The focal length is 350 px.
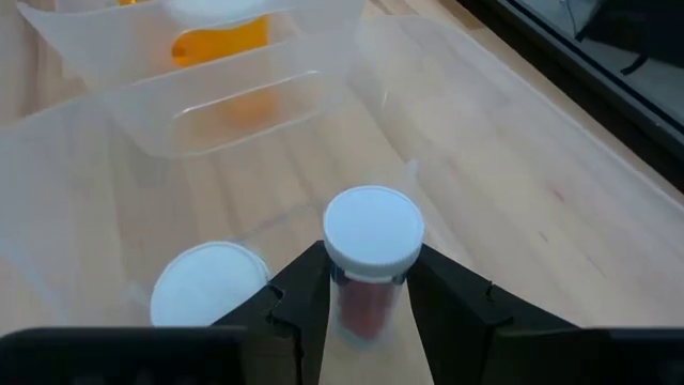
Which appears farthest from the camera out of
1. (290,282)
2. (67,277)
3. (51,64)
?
(51,64)

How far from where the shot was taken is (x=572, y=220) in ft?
0.577

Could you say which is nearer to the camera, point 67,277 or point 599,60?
point 67,277

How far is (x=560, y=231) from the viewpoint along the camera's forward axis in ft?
0.563

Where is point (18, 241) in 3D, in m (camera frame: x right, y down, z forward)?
(-0.142, 0.021, 0.153)

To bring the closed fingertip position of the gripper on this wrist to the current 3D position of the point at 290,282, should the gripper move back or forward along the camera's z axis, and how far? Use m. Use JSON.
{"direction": "back", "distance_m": 0.034}

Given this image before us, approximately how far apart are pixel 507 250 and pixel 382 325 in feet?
0.274

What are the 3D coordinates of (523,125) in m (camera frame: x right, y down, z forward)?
(0.113, -0.042, 0.212)

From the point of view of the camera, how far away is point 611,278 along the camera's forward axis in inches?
6.29

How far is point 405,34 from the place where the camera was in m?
0.257

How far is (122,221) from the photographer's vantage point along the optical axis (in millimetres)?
160

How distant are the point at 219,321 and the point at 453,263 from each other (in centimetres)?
5.7

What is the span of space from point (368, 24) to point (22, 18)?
0.802ft

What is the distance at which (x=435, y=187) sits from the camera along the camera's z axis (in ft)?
0.595

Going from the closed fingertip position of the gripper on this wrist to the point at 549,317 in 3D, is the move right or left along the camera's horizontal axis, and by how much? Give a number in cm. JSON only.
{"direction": "right", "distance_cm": 2.8}

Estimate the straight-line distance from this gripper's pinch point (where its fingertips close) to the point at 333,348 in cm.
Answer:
5.0

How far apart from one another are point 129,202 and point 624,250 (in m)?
0.242

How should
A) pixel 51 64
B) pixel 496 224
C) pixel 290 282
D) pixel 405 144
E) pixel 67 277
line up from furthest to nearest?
1. pixel 51 64
2. pixel 405 144
3. pixel 496 224
4. pixel 67 277
5. pixel 290 282

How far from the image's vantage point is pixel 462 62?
0.243m

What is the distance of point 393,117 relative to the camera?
0.208m

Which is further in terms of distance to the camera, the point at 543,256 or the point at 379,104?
the point at 379,104

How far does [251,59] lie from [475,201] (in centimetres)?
13.0

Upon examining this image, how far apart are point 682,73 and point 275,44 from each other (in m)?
2.242

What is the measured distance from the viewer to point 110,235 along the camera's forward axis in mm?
156

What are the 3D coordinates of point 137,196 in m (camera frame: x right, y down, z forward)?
(-0.098, 0.001, 0.169)

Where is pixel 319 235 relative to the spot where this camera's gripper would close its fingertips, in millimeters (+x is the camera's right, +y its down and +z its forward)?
(-20, 1, 53)

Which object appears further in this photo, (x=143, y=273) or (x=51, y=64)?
(x=51, y=64)
